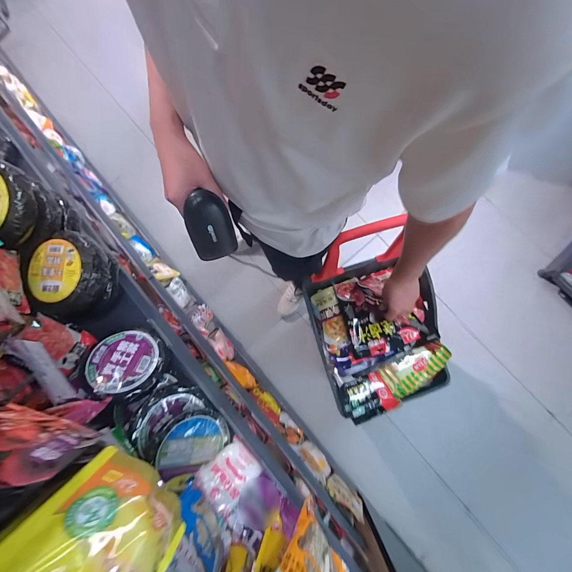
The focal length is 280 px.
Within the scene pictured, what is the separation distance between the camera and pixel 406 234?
0.516 metres

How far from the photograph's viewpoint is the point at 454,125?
0.572 ft

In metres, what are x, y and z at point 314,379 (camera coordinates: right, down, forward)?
(0.141, 0.470, 1.446)

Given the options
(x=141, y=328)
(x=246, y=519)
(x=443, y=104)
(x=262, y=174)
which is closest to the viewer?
(x=443, y=104)

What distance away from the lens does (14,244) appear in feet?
2.261

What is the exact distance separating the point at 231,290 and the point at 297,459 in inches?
32.45

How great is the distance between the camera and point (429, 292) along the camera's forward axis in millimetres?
901

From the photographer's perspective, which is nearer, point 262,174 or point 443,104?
point 443,104

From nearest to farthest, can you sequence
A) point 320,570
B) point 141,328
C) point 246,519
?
point 320,570 < point 246,519 < point 141,328

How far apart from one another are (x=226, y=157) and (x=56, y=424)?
382 mm

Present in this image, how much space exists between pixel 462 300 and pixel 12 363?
77.65 inches

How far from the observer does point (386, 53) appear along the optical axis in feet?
0.518

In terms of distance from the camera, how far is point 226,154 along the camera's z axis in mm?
353

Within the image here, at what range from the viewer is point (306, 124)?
0.232m

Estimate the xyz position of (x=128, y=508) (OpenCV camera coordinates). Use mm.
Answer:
(-158, 222, 291)

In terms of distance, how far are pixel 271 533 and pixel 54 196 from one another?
960 millimetres

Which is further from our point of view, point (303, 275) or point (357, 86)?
point (303, 275)

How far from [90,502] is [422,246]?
0.552 m

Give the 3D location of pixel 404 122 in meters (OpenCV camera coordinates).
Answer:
(0.080, -0.111, 0.190)

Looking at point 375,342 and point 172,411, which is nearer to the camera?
point 172,411

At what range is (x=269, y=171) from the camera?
1.082ft

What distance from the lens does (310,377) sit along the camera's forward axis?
1.446m

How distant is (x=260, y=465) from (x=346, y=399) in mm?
309
